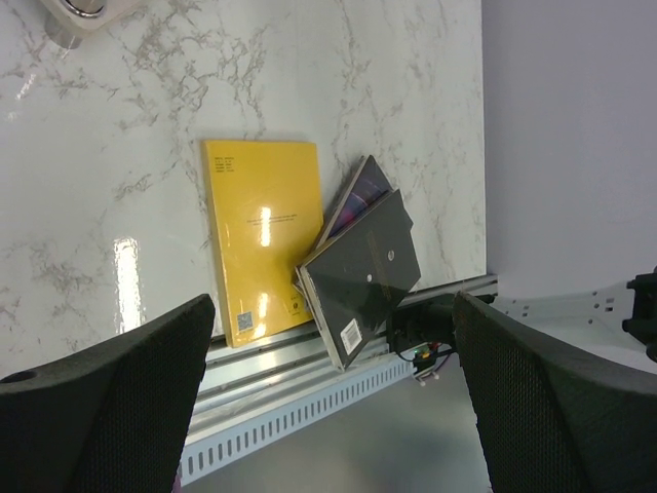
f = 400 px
> Now find how far the dark green book at [356, 277] is from the yellow book at [263, 184]. Tell me briefly.
Straight-line distance, the yellow book at [263, 184] to the dark green book at [356, 277]: 16.1 centimetres.
> how long the yellow book at [263, 184] is? Tell me briefly.
Taking its longest dimension, the yellow book at [263, 184] measures about 21.4 centimetres.
